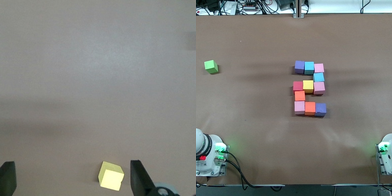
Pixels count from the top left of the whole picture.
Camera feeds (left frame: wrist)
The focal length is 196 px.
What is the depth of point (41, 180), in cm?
66.0
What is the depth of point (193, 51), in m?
0.640
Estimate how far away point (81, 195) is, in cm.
67.2
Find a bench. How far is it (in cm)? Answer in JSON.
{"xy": [75, 47], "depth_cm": 62.1}
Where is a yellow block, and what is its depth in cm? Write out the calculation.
Location: (111, 176)
Opposite edges: (98, 172), (122, 179)
Size in pixels = √((122 - 98)² + (179 - 172)²) = 25 px
Physical size ≈ 8.2 cm
Distance from the camera = focal length × physical size / size in pixels = 196 × 8.2 / 25 = 64.3 cm
